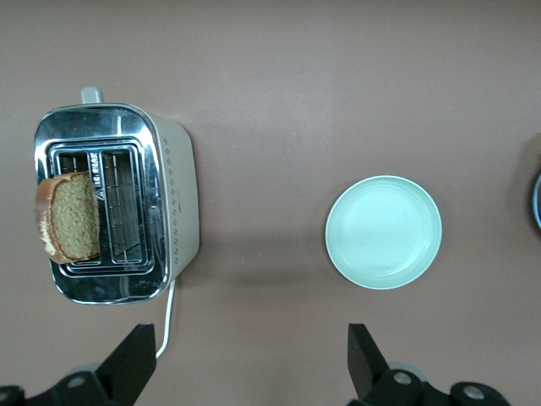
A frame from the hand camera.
> Say someone nudges the bread slice at (66,207) straight away from the middle of the picture. Would it slide right or left?
[1] left [2] right
1
> Suppose a half-photo thumbnail must exclude the toaster at (133,152). Which half, right or left, should it show?
[1] left [2] right
2
> If you covered the right half of this photo with your hand, would most of the bread slice at (66,207) still be visible?
[1] yes [2] no
1
> Suppose a robot must pull the toaster at (133,152), not push it, so it lines up with the image centre. Which side of the toaster at (133,152) should the gripper hold, left or right?
[1] left [2] right
2
